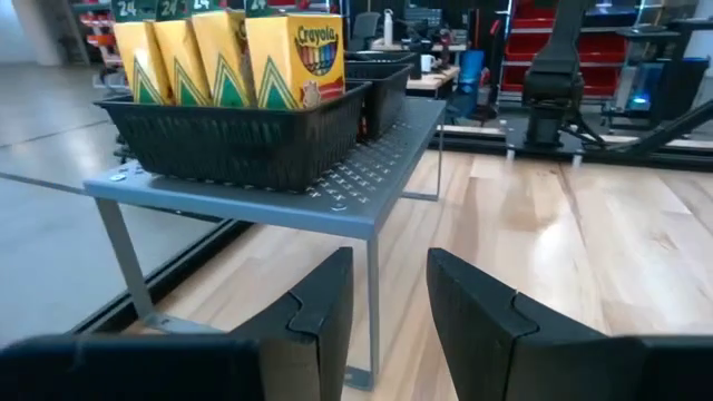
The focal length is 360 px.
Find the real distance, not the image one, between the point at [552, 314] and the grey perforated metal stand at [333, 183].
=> 0.182 m
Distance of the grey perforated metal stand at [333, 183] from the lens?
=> 0.236 m
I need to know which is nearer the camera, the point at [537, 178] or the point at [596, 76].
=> The point at [537, 178]
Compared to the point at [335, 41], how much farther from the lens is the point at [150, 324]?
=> 0.068 m
